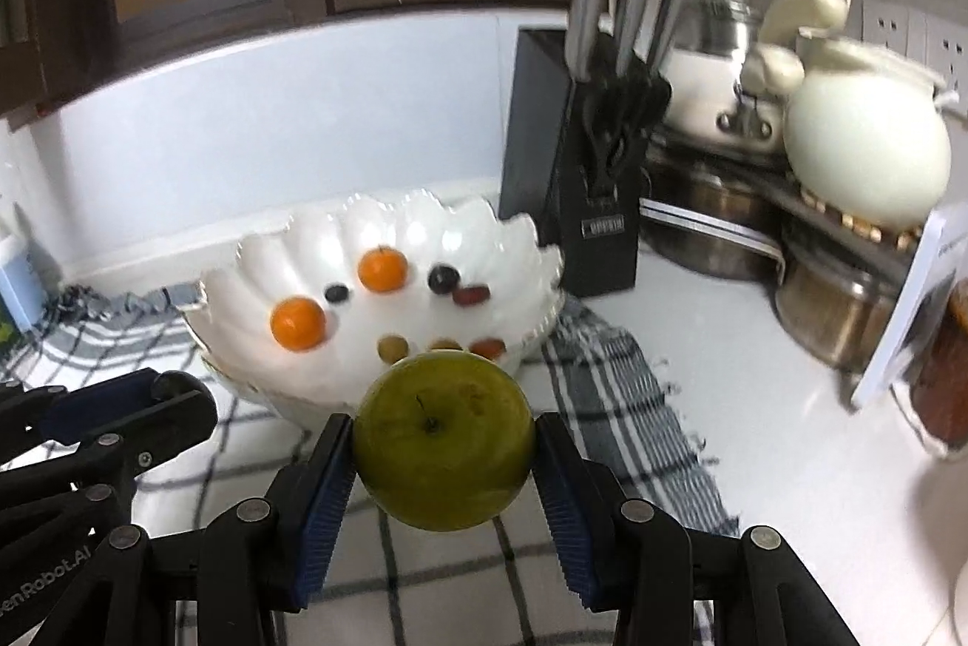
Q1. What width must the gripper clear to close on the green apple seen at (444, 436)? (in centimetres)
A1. 4.3 cm

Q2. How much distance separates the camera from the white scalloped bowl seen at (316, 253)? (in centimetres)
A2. 43.0 cm

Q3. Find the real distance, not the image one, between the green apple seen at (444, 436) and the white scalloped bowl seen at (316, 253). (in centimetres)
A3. 36.0 cm

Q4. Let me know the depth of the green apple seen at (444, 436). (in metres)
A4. 0.100 m

